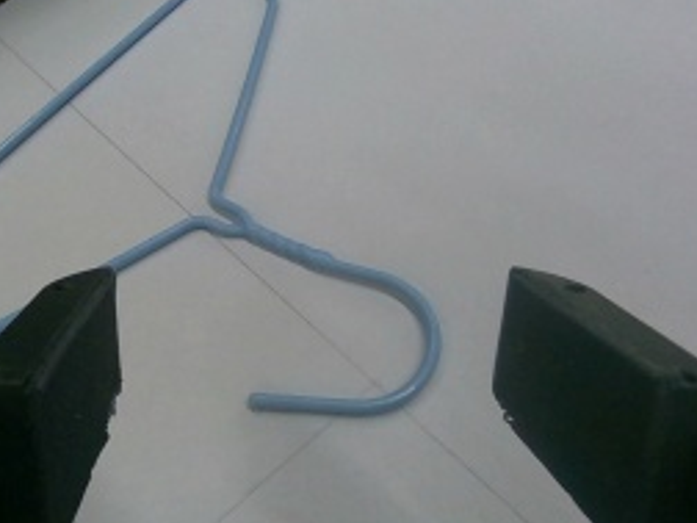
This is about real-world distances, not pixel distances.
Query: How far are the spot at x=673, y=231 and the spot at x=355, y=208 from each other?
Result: 10.2 cm
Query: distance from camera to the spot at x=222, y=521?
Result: 15.8 cm
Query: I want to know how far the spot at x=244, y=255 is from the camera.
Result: 20.9 cm
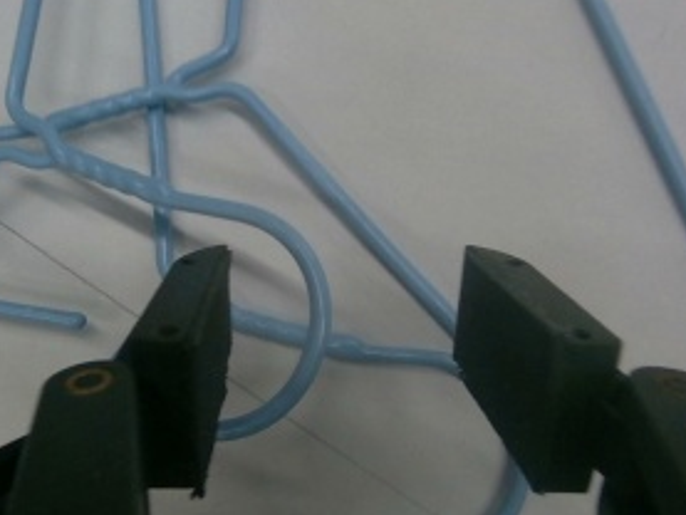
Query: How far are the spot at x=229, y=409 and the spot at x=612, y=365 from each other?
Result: 9.4 cm
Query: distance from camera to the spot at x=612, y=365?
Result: 7.1 cm
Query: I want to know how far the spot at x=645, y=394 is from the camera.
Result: 6.6 cm
